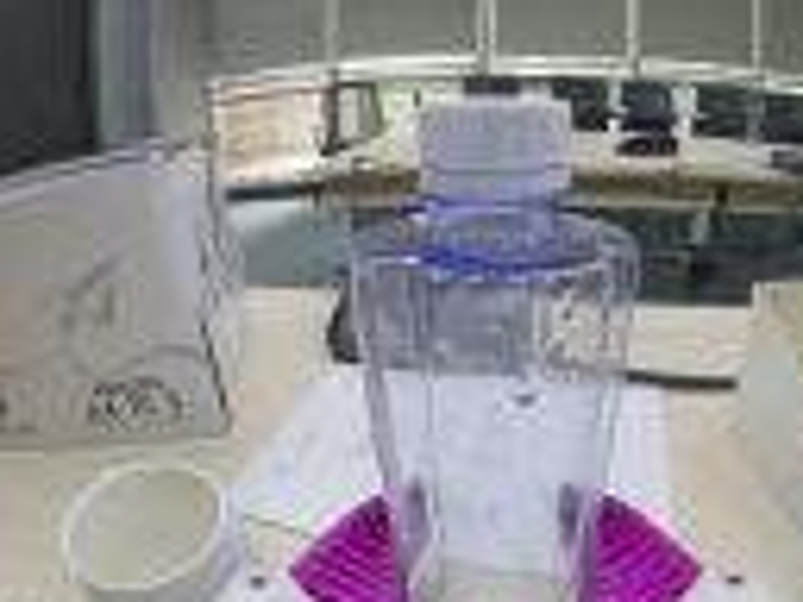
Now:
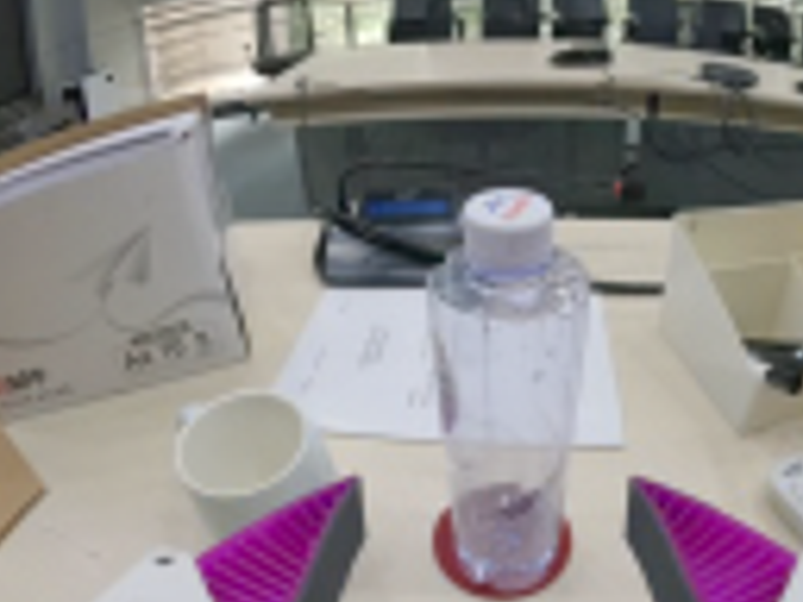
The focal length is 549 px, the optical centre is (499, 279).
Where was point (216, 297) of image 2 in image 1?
[192, 355]
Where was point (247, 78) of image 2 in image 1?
[313, 160]
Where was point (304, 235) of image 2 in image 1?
[322, 305]
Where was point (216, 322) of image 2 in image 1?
[191, 384]
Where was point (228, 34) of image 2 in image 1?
[298, 115]
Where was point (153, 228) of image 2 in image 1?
[121, 261]
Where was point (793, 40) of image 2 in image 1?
out of view
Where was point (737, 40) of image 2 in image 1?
out of view
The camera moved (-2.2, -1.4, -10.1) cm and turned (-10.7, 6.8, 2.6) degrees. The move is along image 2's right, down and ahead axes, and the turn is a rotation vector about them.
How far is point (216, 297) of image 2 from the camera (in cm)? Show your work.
Same point in image 1: (192, 355)
Lens distortion: too large to triangulate
Estimated depth ~ 43.6 cm
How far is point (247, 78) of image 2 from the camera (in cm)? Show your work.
Same point in image 1: (313, 160)
Lens distortion: too large to triangulate
Estimated depth ~ 462.2 cm
